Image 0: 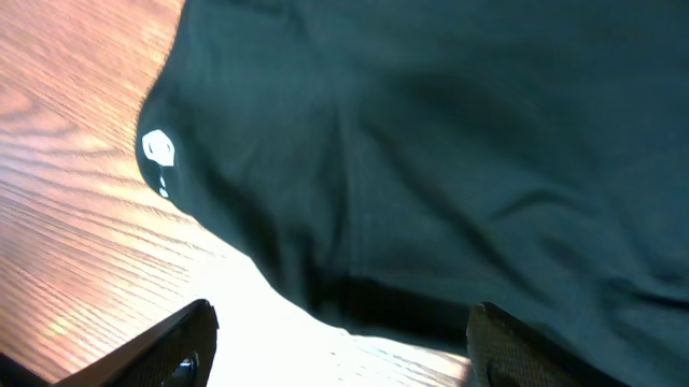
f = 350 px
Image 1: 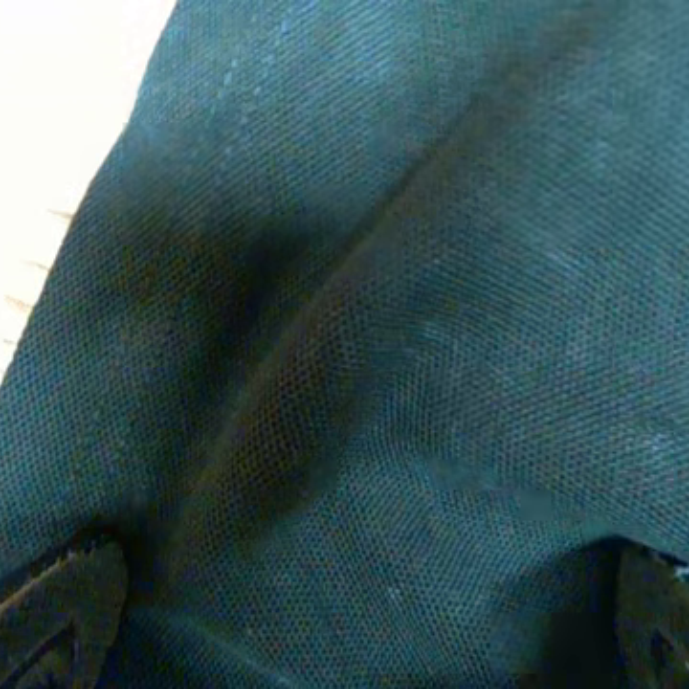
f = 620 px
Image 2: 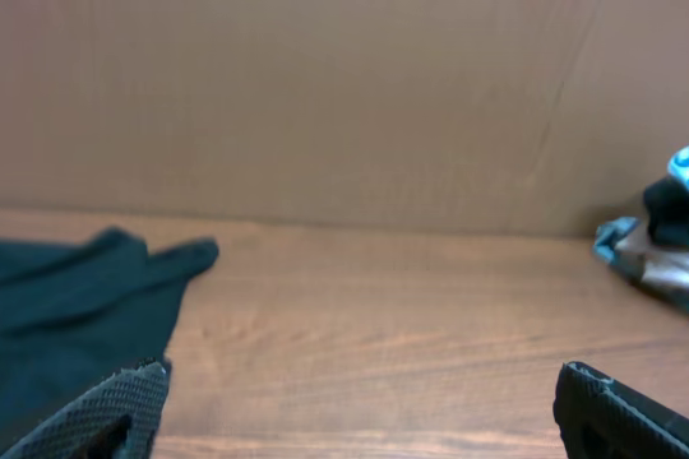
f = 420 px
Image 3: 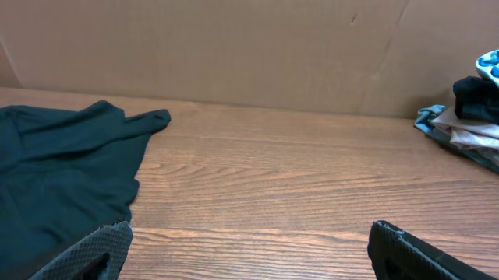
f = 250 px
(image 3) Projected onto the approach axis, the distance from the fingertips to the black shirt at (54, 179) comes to 0.182 meters.
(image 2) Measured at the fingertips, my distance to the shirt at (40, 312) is 0.431 meters.
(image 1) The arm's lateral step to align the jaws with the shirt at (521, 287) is 0.022 meters right.
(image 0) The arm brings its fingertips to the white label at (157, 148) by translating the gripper 0.111 meters left, 0.009 meters up and 0.128 meters forward.
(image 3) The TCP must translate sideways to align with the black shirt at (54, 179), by 0.238 meters left.
